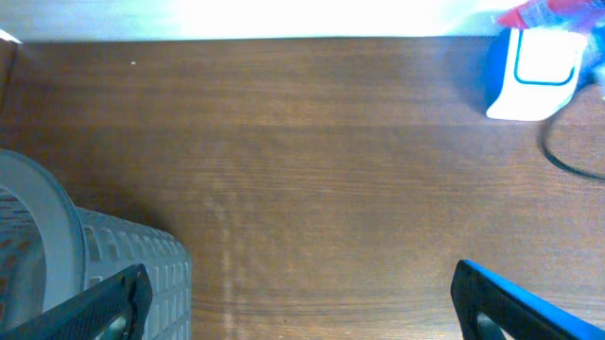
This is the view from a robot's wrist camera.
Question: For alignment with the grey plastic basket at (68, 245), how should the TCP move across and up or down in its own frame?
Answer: Left by 130mm / down by 39mm

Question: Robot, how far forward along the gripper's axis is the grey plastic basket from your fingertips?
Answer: 63mm

